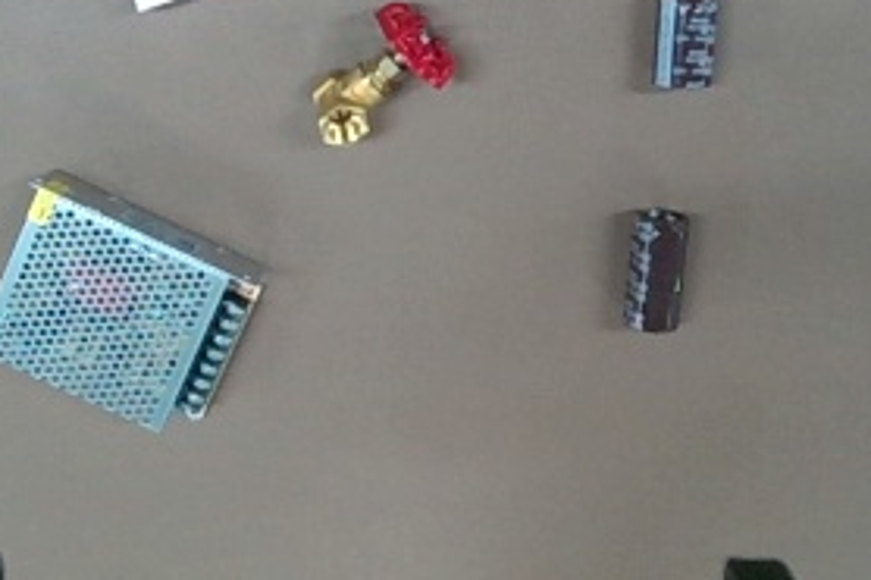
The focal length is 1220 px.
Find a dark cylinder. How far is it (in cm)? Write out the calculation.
Pixel: (656, 271)
Edge pixels: (650, 331), (661, 206)
Apparent span = √((661 - 650)² + (331 - 206)²) = 125 px
True span ≈ 6.6 cm
Depth = focal length · true span / apparent span = 1220 · 6.6 / 125 = 64.4 cm
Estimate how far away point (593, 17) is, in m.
0.64
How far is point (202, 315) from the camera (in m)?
0.65
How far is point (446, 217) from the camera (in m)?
0.66
